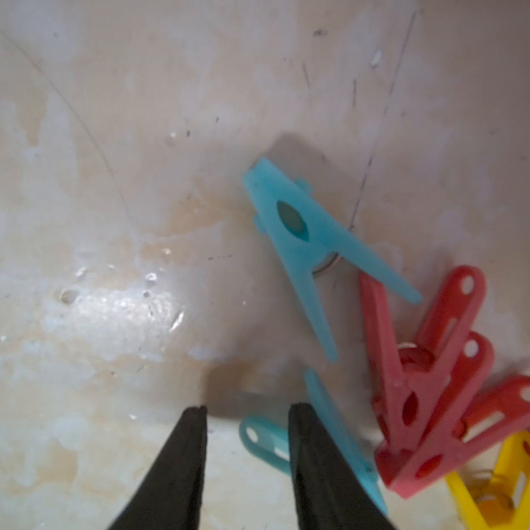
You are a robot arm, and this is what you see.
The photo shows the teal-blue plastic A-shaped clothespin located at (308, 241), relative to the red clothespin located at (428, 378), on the left.
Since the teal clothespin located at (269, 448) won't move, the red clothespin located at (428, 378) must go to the left in the image to meet it.
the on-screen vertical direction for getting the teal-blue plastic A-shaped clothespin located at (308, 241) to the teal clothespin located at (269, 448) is down
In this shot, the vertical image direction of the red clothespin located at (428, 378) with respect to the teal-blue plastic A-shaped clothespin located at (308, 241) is down.
